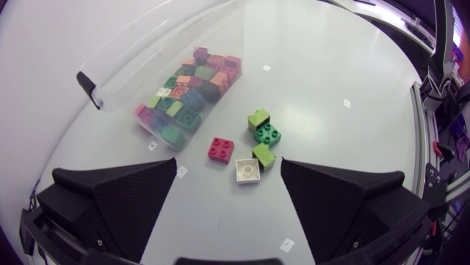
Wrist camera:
Side to side, the width of the red duplo brick seen at [221, 150] is about 3.3 cm.
Measured from the camera, the red duplo brick seen at [221, 150] is 24.4 cm away.
